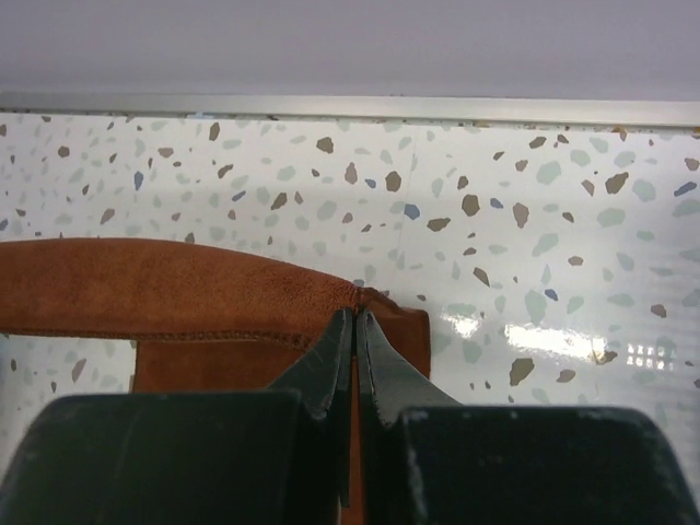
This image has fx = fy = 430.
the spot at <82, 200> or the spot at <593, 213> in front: the spot at <593, 213>
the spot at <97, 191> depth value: 480 millimetres
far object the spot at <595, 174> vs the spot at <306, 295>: the spot at <595, 174>
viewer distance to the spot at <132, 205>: 463 millimetres
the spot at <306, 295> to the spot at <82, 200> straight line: 420 millimetres
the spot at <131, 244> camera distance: 218 millimetres
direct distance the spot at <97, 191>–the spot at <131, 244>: 326 millimetres
